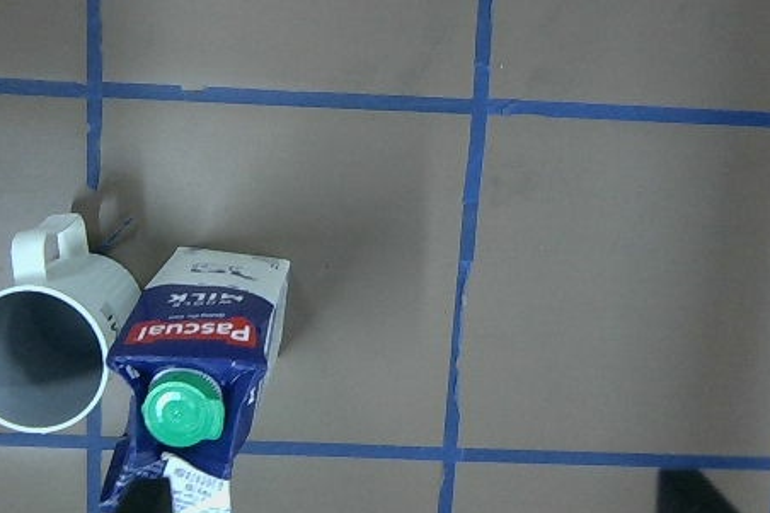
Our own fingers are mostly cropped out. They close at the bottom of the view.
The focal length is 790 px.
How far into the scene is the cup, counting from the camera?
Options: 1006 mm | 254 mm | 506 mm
506 mm
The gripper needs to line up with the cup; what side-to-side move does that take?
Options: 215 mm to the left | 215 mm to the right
215 mm to the left
